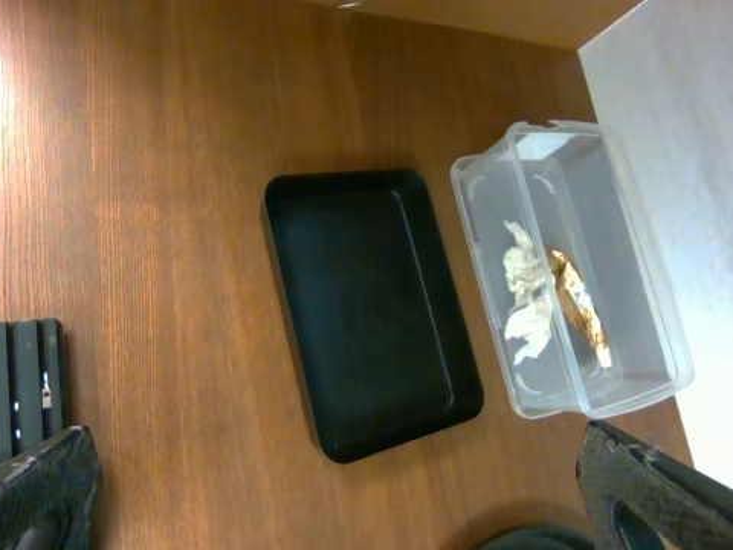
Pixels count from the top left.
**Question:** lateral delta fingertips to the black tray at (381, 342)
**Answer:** Around 4 cm to the right.

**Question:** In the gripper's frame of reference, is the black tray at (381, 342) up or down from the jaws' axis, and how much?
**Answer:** It's 22 cm down in the gripper's frame.

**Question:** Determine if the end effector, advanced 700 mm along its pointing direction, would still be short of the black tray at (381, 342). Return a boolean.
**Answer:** False

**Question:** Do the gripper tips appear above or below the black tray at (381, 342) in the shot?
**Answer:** The gripper tips appear below the black tray at (381, 342) in the shot.

